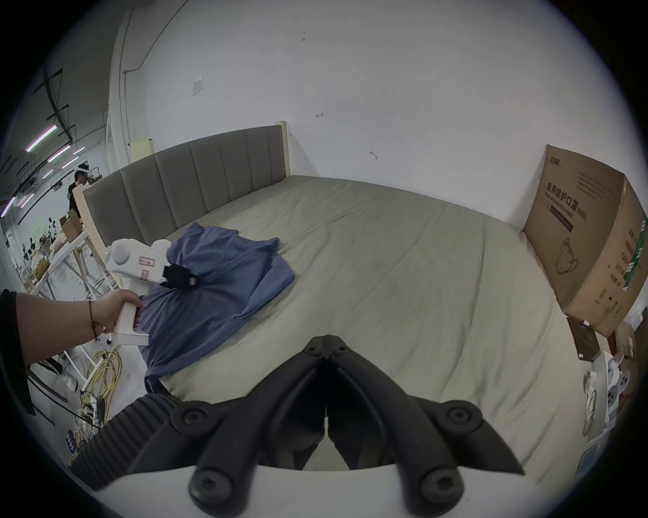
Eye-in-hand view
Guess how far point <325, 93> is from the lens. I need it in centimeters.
About 81.5 centimeters.

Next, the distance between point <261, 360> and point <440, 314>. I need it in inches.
About 13.8 inches.

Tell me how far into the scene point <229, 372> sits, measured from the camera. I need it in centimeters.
About 25.8 centimeters.

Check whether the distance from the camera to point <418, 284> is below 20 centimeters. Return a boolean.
False

